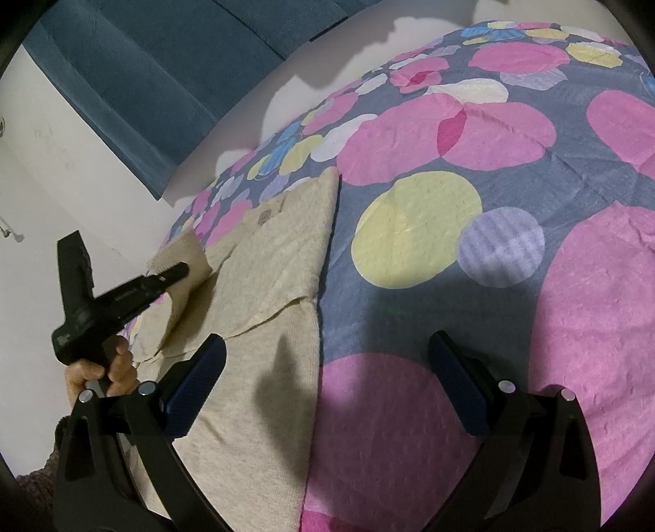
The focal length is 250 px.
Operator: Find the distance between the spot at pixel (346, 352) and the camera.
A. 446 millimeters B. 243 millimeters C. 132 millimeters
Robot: C
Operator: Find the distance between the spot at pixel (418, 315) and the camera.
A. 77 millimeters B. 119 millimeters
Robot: B
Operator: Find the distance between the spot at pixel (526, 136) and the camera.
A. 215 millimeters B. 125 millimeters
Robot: B
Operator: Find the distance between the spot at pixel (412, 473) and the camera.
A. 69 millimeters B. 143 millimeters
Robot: A
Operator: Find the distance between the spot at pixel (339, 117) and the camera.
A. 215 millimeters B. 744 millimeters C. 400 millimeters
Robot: C
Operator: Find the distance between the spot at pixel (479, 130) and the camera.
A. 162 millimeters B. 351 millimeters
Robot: A
